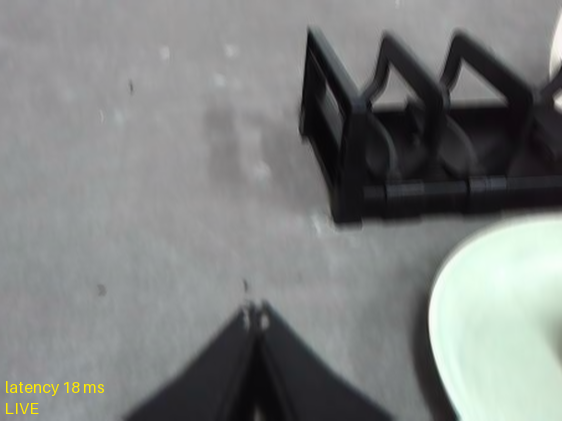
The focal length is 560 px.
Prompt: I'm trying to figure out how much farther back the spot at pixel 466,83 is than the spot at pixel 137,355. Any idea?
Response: 263 millimeters

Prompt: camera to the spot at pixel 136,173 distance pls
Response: 369 millimeters

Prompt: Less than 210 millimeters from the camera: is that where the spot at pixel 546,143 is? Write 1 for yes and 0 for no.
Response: 0

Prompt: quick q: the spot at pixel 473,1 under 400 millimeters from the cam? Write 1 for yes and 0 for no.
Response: 0

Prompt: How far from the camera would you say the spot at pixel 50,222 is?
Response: 321 millimeters

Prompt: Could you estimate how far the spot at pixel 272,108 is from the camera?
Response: 456 millimeters

